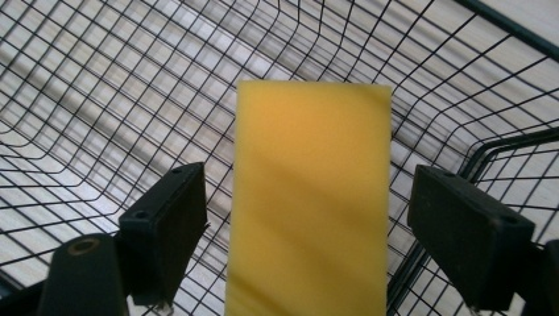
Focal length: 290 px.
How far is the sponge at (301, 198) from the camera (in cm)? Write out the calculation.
Real span ≈ 6.5 cm
Edges: (233, 197), (386, 201)
Span in pixels = √((386 - 233)² + (201 - 197)²) = 153 px
Depth = focal length × real span / span in pixels = 290 × 6.5 / 153 = 12.3 cm
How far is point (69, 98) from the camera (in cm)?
16.5
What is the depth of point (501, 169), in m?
0.152
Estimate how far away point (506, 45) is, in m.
0.160
